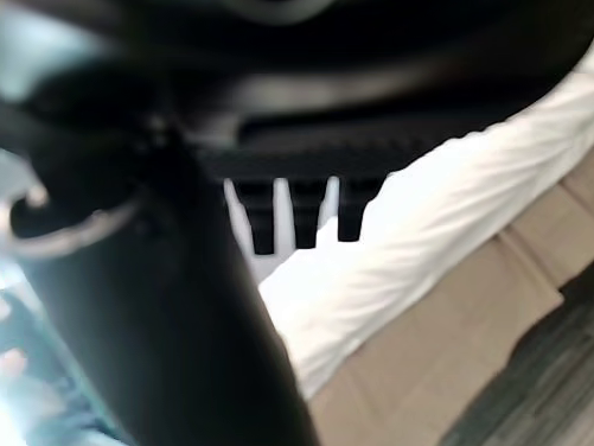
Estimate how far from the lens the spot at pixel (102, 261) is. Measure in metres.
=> Roughly 0.049 m.
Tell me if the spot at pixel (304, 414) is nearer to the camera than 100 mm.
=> Yes.
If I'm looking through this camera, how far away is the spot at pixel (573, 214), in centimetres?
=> Roughly 76.1 cm.
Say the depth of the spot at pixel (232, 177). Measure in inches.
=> Roughly 3.1 in.
